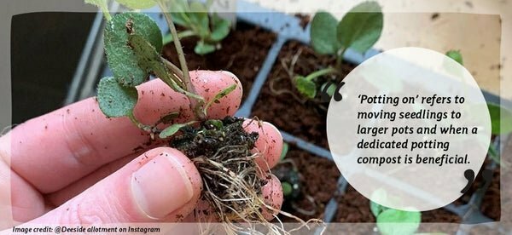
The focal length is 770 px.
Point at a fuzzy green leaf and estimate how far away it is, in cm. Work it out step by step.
Location: (122, 48)
Edge pixels: (123, 84), (134, 13)
Size in the image = √((134 − 123)² + (84 − 13)²) = 72 px
True size ≈ 1.7 cm
Distance = focal length × true size / size in the image = 770 × 1.7 / 72 = 18.2 cm
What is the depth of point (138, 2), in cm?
18.5
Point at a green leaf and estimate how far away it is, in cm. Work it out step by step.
Location: (154, 64)
Edge pixels: (128, 37), (201, 100)
Size in the image = √((201 − 128)² + (100 − 37)²) = 96 px
True size ≈ 2.2 cm
Distance = focal length × true size / size in the image = 770 × 2.2 / 96 = 17.6 cm
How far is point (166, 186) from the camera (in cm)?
17.8
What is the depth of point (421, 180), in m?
0.232
